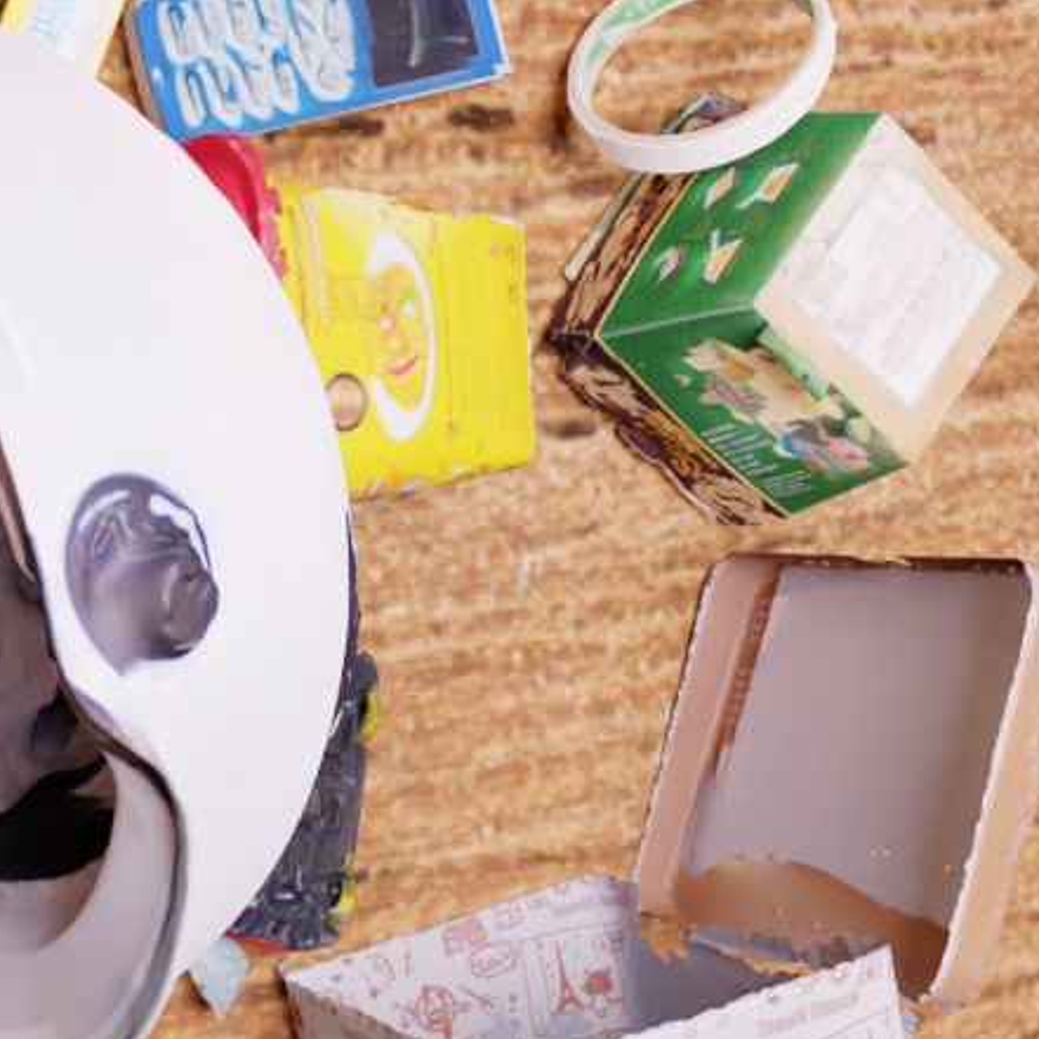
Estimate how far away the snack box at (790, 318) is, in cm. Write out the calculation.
Edge pixels: (621, 441), (919, 146)
Physical span ≈ 13.7 cm
Apparent span = √((919 - 621)² + (441 - 146)²) = 419 px
Focal length ≈ 2160 px
Depth = focal length · physical span / apparent span = 2160 · 13.7 / 419 = 70.6 cm
